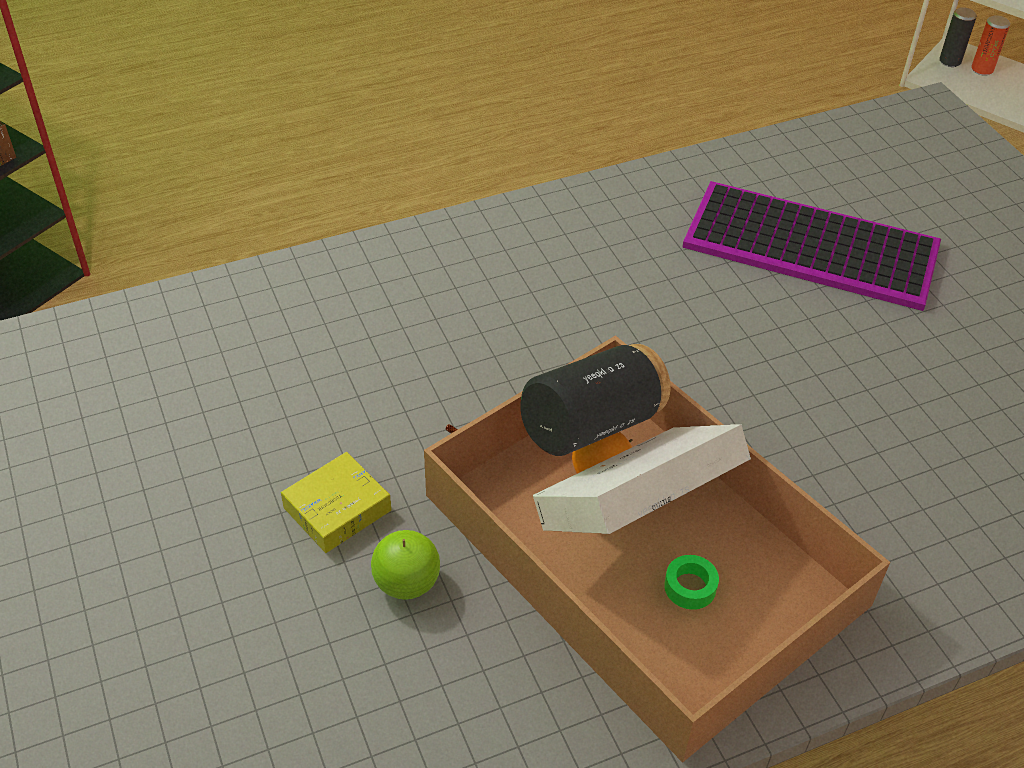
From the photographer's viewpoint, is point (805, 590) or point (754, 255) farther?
point (754, 255)

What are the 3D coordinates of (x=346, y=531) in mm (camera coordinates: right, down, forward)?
(-166, 148, 1261)

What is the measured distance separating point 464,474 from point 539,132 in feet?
5.452

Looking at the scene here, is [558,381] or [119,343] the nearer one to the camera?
[558,381]

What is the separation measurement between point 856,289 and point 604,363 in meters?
0.442

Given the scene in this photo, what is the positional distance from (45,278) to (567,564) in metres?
1.613

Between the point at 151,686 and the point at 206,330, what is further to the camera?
the point at 206,330

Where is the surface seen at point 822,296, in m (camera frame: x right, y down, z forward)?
(0.377, -0.106, 1.527)

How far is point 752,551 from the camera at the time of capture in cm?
126.7

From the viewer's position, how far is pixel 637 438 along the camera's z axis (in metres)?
1.365

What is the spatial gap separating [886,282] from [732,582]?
48.5cm

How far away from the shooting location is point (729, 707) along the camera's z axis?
3.635ft

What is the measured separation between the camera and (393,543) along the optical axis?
3.924 ft

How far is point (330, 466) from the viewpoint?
129.8 cm

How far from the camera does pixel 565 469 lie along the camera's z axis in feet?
4.377

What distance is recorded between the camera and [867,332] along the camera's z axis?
1.487 metres

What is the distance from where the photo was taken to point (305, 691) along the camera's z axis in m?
1.156
